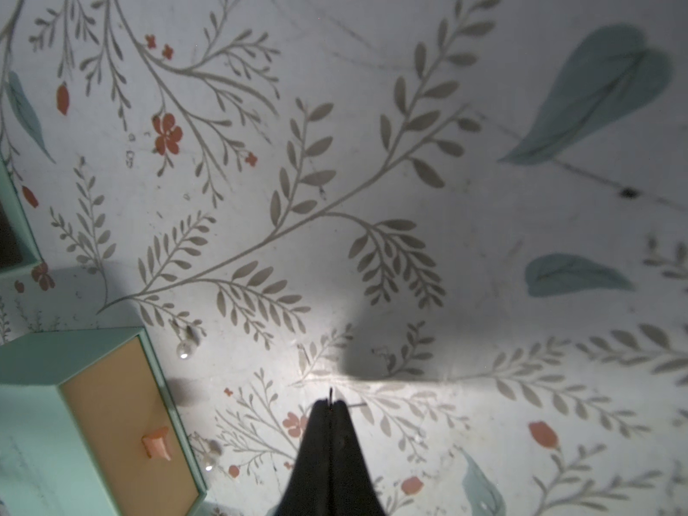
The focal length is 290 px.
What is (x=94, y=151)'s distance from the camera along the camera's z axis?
0.106m

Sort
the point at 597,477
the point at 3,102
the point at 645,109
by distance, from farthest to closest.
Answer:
the point at 3,102 > the point at 597,477 > the point at 645,109

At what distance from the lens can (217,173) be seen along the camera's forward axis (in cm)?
9.4

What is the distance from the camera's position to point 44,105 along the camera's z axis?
106mm

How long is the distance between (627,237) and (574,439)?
5.7 centimetres

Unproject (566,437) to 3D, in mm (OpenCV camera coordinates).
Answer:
(66, 49, 89)

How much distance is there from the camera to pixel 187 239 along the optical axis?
106 mm

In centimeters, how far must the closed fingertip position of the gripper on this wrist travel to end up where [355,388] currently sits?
1.2

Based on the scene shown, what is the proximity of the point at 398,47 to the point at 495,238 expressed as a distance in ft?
0.167

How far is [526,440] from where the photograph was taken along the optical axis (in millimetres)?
92

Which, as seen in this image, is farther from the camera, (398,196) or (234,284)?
(234,284)

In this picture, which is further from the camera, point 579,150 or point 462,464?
point 462,464

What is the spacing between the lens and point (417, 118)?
7.4cm

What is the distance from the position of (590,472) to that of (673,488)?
0.019 m

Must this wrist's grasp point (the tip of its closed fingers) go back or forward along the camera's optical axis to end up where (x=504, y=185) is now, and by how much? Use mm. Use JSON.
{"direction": "back", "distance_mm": 22}

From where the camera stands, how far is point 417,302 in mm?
89

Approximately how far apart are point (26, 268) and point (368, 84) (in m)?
0.167

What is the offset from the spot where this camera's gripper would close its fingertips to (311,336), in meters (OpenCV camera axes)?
(-0.009, -0.023, 0.007)

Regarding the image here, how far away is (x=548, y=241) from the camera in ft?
0.245

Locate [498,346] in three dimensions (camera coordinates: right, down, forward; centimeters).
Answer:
(4.5, 2.4, 8.6)

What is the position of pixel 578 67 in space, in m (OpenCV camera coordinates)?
(0.050, -0.038, 0.063)

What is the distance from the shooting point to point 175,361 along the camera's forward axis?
127mm

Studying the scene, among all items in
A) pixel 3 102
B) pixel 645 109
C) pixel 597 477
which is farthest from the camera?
pixel 3 102

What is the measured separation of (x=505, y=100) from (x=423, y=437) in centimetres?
9.9

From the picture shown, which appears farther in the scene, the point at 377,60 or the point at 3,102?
the point at 3,102

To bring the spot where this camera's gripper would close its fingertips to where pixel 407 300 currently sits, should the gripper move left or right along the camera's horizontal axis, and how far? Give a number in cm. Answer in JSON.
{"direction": "right", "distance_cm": 2.2}

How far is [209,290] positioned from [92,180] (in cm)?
6.2
